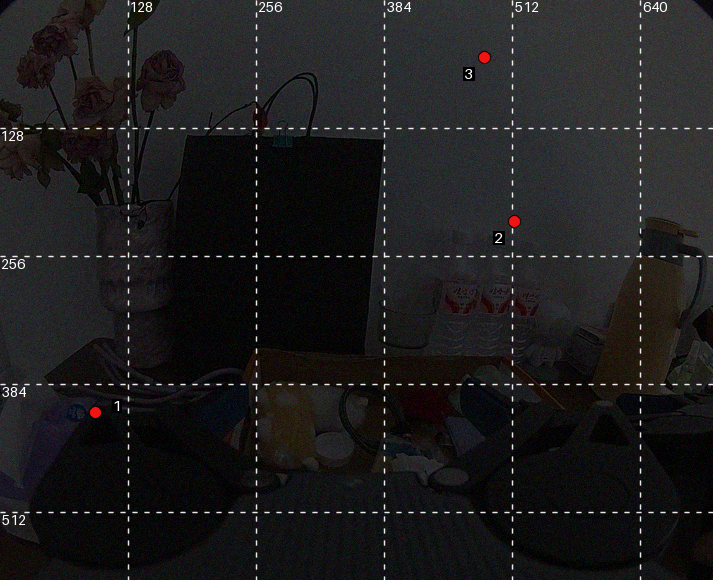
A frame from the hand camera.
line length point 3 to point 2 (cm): 29.6
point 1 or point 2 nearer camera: point 1
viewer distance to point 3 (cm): 42.4
